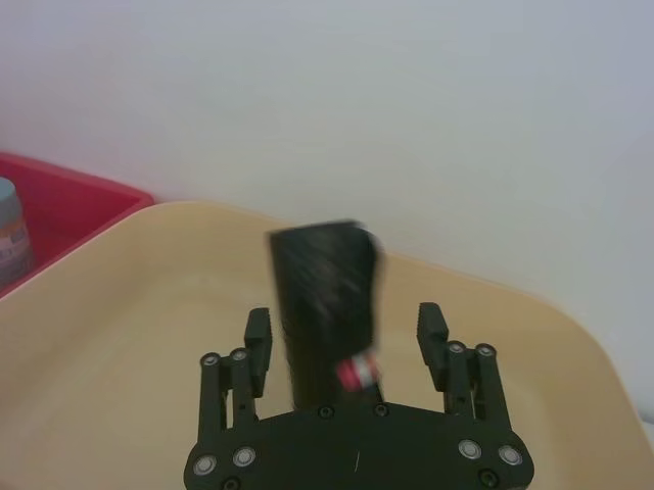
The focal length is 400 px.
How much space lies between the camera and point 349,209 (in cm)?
31.8

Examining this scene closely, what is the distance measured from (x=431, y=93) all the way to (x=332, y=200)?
0.107 meters

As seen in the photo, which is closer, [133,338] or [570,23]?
[570,23]

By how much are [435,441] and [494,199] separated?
0.717 feet

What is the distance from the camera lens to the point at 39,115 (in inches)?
13.48

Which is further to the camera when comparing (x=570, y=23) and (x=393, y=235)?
(x=393, y=235)

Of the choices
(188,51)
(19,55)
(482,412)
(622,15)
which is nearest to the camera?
(482,412)

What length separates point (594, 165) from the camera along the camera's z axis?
0.254 meters

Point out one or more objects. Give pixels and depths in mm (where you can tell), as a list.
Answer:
- roll (322,307): 155 mm
- red-and-white sticker (357,373)

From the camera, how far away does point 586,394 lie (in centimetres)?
27.1

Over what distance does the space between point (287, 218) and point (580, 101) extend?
21.8cm

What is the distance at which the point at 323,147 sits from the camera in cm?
29.7

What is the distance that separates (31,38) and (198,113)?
0.474 feet

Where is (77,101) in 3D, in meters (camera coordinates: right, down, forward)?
(-0.207, -0.118, 0.328)

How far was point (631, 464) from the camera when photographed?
0.217 metres

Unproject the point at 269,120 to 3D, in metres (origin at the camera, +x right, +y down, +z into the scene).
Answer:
(-0.044, -0.092, 0.297)

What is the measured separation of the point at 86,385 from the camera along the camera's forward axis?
25.8cm

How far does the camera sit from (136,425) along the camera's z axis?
0.806ft
